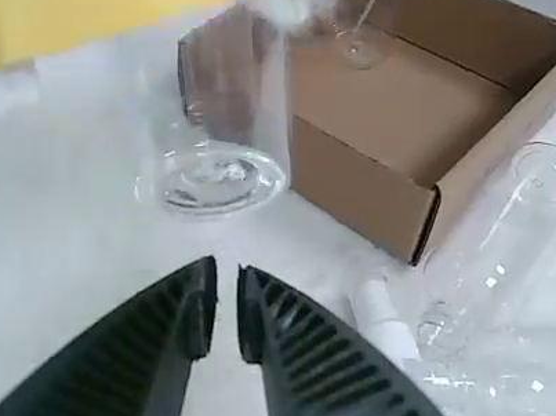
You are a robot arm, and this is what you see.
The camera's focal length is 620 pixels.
> How far does the camera sit from the spot at pixel (18, 407), in centimeters?
8.9
> How far does the camera sit from the spot at pixel (369, 197), in centimeters?
27.7
> How far does the camera sit from the spot at pixel (410, 116), in centimeters?
35.5
> How far does the camera sit from the spot at pixel (482, 3), in centimeters?
35.1
> How far does the camera sit from the spot at pixel (182, 287), in centimeters?
12.9
> How far does the camera sit from the spot at pixel (304, 208), in centimeters?
31.2
